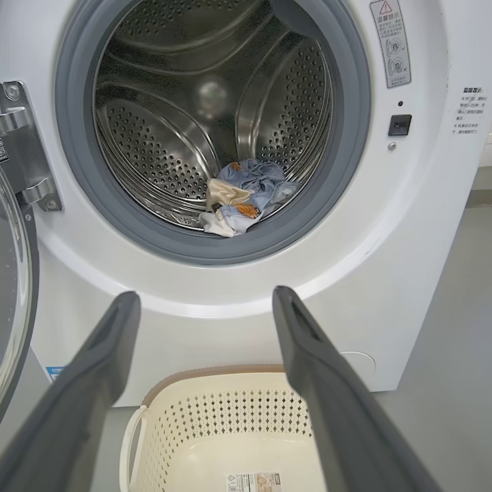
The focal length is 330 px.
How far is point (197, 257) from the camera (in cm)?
43.2
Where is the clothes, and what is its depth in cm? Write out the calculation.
Position in the image: (248, 195)
Opposite edges: (201, 223), (280, 166)
Span in pixels = sqrt((280 - 201)^2 + (223 - 166)^2) = 97 px
Real span ≈ 15.0 cm
Distance = focal length * real span / span in pixels = 330 * 15.0 / 97 = 51.0 cm
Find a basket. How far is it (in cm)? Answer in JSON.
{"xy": [223, 424], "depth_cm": 52.7}
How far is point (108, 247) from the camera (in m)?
0.41
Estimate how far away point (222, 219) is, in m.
0.49
